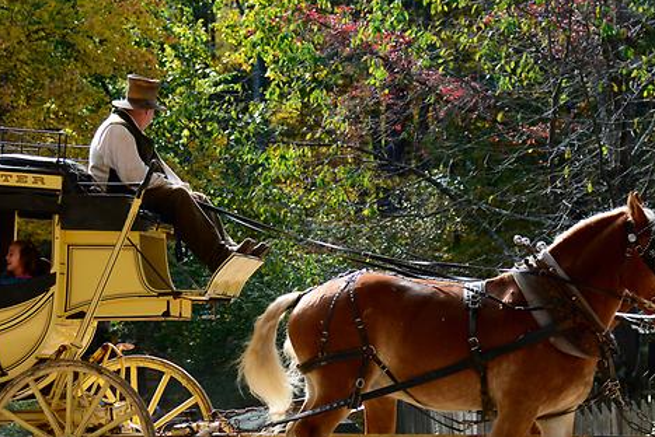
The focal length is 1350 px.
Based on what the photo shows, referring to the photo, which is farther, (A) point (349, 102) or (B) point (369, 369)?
(A) point (349, 102)

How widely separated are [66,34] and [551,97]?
9938mm

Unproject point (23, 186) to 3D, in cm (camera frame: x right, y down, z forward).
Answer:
(-205, -21, 897)

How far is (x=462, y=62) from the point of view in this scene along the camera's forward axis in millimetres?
19857

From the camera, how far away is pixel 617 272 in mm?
9111

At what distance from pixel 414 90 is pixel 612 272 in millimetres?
8776

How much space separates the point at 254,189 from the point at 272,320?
39.5ft

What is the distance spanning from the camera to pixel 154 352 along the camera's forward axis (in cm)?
2489

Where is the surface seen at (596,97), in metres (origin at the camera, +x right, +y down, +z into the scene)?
(2.97, -1.34, 15.22)

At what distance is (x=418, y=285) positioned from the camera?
31.6ft

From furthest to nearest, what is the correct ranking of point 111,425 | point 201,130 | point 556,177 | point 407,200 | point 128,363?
point 201,130 → point 407,200 → point 556,177 → point 128,363 → point 111,425

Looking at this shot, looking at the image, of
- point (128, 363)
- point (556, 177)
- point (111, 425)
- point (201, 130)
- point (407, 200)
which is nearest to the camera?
point (111, 425)

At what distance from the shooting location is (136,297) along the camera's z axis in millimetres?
9238

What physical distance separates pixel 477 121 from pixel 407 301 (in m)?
10.6

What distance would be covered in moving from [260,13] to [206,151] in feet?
19.3

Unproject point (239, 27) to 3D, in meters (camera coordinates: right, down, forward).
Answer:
(-1.49, -3.22, 22.73)

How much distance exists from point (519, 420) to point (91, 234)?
315 cm

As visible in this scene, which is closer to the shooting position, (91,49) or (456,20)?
(456,20)

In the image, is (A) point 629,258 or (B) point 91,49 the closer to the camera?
(A) point 629,258

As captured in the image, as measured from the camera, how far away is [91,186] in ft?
30.4

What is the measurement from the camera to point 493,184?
23630 millimetres

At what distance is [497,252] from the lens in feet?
78.0

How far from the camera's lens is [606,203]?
602 inches
